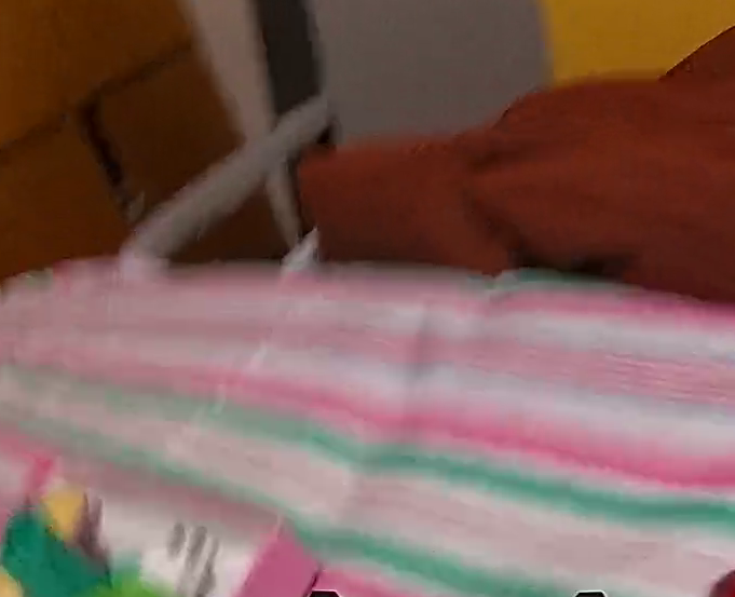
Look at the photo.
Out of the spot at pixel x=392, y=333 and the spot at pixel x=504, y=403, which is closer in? spot at pixel x=504, y=403
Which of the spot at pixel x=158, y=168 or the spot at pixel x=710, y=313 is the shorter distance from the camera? spot at pixel x=710, y=313
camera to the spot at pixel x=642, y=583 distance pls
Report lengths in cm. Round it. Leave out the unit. 18
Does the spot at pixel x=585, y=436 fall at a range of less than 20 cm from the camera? No
